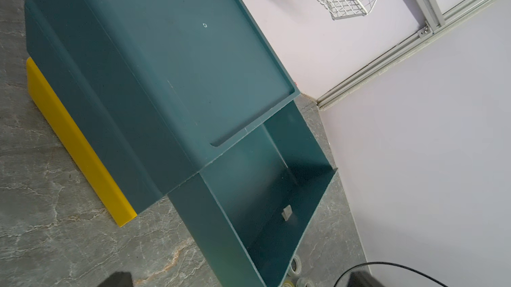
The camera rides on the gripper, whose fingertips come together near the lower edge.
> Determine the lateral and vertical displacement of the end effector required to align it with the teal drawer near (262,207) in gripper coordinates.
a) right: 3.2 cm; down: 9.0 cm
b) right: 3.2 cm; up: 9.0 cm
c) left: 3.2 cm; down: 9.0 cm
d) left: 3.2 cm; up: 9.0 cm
a)
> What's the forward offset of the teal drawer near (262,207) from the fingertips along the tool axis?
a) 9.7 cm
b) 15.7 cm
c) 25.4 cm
b)
